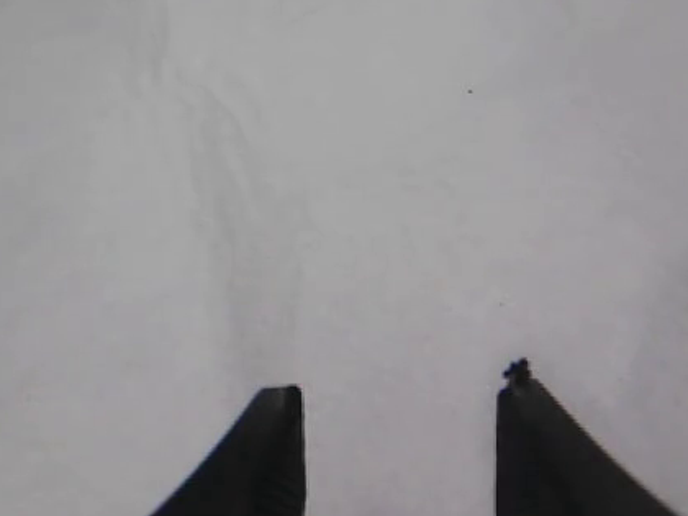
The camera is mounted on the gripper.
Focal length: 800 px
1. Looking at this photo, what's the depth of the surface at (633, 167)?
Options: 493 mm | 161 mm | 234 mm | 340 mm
234 mm
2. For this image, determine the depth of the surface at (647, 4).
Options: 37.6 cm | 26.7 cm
26.7 cm
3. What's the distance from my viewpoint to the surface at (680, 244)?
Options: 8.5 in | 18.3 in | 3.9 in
8.5 in
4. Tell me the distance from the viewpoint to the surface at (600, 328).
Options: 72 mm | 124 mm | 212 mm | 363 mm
212 mm
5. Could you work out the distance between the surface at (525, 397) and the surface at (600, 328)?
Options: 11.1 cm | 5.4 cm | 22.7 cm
11.1 cm
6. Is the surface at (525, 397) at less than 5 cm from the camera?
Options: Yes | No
No
